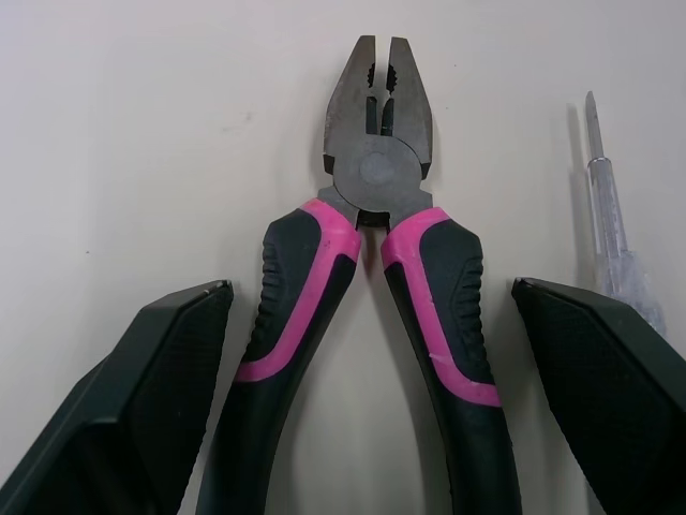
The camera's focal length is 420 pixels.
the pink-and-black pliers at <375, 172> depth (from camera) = 10.3 cm.
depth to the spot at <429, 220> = 9.3 cm.
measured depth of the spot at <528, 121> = 13.0 cm.
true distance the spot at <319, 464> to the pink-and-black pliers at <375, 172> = 7.0 cm.
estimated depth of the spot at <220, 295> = 9.3 cm.
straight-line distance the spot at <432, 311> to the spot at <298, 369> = 2.9 cm.
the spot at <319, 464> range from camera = 9.7 cm.
